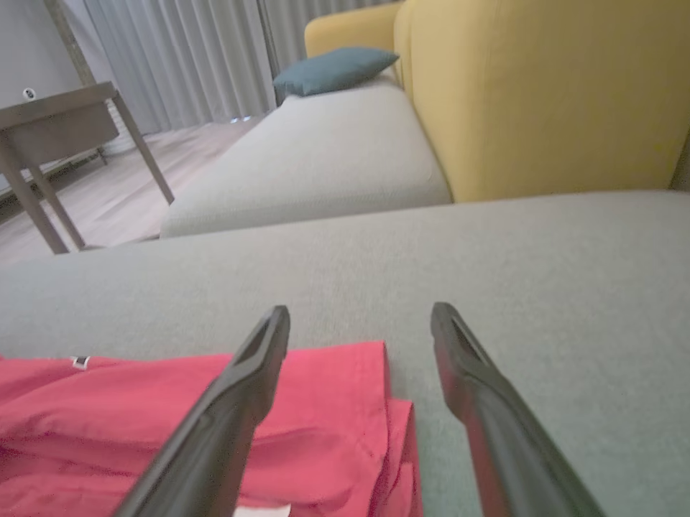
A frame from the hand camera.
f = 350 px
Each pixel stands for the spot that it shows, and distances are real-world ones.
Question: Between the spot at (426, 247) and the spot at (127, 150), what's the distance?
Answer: 378.2cm

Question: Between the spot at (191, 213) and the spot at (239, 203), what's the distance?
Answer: 9.7cm

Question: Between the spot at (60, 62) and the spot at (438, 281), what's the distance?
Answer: 398.0cm

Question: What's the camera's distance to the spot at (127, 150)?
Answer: 335.1cm

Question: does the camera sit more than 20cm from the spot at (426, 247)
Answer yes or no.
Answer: yes

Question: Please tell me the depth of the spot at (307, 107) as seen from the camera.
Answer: 129.6cm

